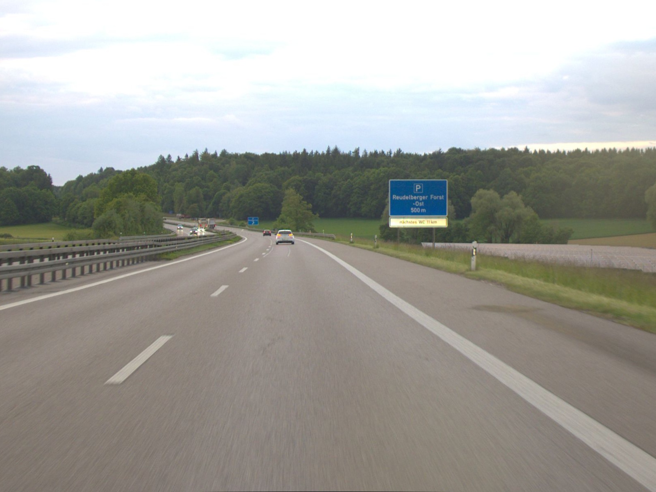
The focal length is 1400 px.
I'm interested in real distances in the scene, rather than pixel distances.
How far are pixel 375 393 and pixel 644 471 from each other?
423 centimetres

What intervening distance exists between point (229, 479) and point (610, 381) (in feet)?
20.7

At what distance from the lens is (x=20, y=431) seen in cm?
1034

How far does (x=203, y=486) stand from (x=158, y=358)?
7.96m

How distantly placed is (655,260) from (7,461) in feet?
75.9

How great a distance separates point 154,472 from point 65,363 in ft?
23.3

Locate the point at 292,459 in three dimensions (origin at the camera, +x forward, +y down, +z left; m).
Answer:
(9.18, 1.39, 0.23)

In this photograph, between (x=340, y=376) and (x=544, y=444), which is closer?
(x=544, y=444)

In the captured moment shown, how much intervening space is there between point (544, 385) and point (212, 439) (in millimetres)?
4567

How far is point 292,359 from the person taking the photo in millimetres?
16122

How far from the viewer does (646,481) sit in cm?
857

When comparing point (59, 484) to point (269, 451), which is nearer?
point (59, 484)

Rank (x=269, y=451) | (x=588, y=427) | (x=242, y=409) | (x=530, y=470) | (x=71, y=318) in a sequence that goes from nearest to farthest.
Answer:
(x=530, y=470) → (x=269, y=451) → (x=588, y=427) → (x=242, y=409) → (x=71, y=318)

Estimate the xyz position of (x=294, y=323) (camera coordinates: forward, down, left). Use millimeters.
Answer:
(22000, 1206, 519)

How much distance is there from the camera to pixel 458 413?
11.5 metres

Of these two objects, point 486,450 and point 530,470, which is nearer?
point 530,470

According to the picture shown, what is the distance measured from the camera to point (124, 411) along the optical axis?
11535mm

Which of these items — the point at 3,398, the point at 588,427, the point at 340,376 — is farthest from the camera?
the point at 340,376

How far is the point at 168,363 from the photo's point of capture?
15.5 metres

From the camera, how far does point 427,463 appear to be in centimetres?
911

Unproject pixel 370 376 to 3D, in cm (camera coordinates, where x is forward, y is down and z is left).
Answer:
(1421, 131, -43)

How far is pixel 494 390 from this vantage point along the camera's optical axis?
13.1m

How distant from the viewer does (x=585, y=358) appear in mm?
16148
